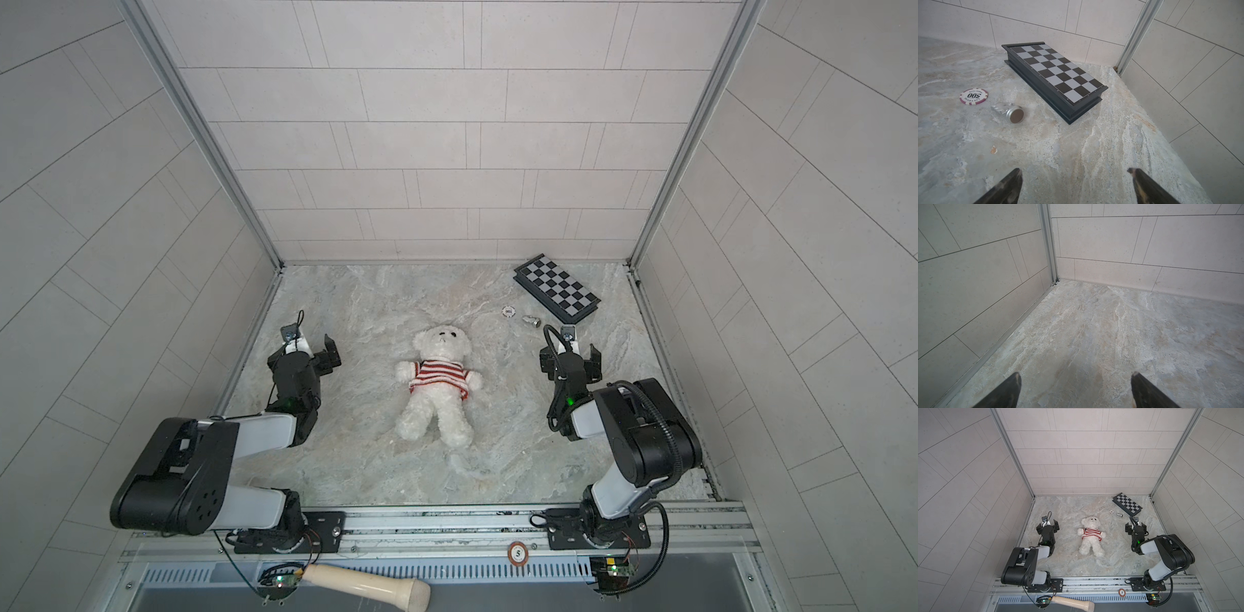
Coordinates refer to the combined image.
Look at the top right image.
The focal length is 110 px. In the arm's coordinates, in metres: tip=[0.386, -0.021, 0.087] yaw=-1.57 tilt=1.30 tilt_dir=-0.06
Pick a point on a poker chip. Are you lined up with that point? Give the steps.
Poker chip: pixel (973, 96)
Where the gripper would land if lowered straight down: (1060, 199)
Offset right in the picture ~ -0.175 m
Offset up in the picture ~ 0.137 m
Picture right, in the arm's axes = (cos(yaw), sin(yaw)) = (cos(-1.57), sin(-1.57)) = (0.001, -1.000)
Picture up, in the arm's axes = (-sin(yaw), cos(yaw)) = (1.000, 0.001)
Move = offset right * picture right + offset up * picture up = -0.175 * (0.001, -1.000) + 0.137 * (1.000, 0.001) = (0.137, 0.175) m
New position = tip + move = (0.386, -0.021) + (0.137, 0.175) = (0.523, 0.154) m
Distance to move = sqrt(0.137**2 + 0.175**2) = 0.222 m
Lined up (within 0.02 m)? 0.222 >= 0.02, so no
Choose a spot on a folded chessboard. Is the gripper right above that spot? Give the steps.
Folded chessboard: pixel (1057, 74)
Where the gripper would land if lowered straight down: (1060, 199)
Offset right in the picture ~ -0.032 m
Offset up in the picture ~ 0.208 m
Picture right, in the arm's axes = (cos(yaw), sin(yaw)) = (cos(-1.57), sin(-1.57)) = (0.001, -1.000)
Picture up, in the arm's axes = (-sin(yaw), cos(yaw)) = (1.000, 0.001)
Move = offset right * picture right + offset up * picture up = -0.032 * (0.001, -1.000) + 0.208 * (1.000, 0.001) = (0.208, 0.032) m
New position = tip + move = (0.386, -0.021) + (0.208, 0.032) = (0.594, 0.011) m
Distance to move = sqrt(0.208**2 + 0.032**2) = 0.210 m
Lined up (within 0.02 m)? 0.210 >= 0.02, so no
